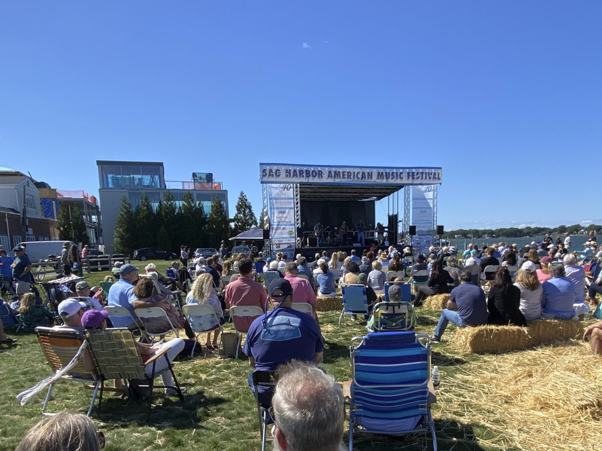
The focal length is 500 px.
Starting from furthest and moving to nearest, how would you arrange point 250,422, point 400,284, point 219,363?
point 400,284, point 219,363, point 250,422

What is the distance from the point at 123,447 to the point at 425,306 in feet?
27.2

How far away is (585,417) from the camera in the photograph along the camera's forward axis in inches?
174

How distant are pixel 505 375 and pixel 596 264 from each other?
12.7m

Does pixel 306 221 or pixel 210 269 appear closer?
pixel 210 269

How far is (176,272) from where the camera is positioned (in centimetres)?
1429

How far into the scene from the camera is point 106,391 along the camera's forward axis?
20.5ft

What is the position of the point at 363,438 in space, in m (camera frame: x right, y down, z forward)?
(0.59, 2.02, 4.42)

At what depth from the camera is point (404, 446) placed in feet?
13.8

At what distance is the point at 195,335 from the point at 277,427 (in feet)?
22.4

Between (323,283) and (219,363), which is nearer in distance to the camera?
(219,363)

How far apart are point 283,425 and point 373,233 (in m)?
33.7

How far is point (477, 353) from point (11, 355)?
7502 mm

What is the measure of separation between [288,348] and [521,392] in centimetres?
294

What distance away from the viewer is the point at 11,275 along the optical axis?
15.0m

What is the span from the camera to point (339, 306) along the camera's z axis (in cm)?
1147

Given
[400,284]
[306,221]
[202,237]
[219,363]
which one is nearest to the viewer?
[219,363]

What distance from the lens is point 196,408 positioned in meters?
5.41

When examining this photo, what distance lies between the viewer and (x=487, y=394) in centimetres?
546

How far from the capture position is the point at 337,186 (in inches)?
1128

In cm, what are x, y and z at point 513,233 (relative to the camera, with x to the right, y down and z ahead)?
(2333, 121, 5382)

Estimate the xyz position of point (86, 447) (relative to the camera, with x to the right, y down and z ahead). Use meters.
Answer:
(-0.64, 0.68, 1.47)
